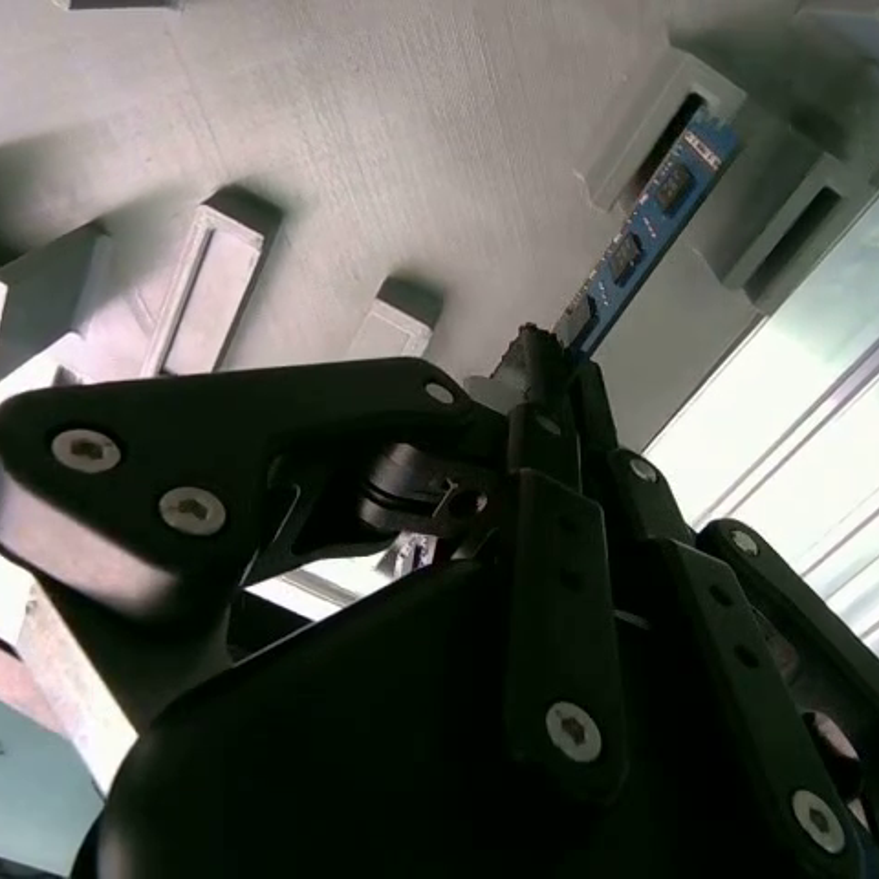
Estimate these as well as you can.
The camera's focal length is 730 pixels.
The ram seen at column 645, row 224, length end to end, in centimeters?
5.3 cm or so.
Find the distance between the ram seen at column 645, row 224 and the camera. In centimeters, please.
That's 14.7 cm.
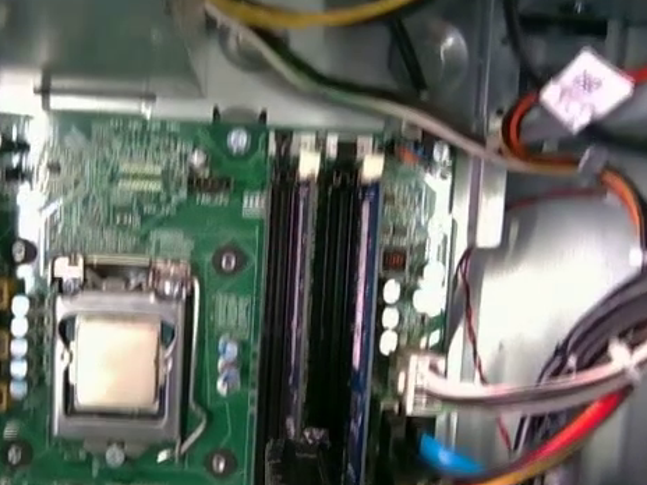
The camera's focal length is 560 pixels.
Find the distance between the square metal processor socket seen at column 117, row 364 and the camera. In centimeters, please.
That's 19.6 cm.
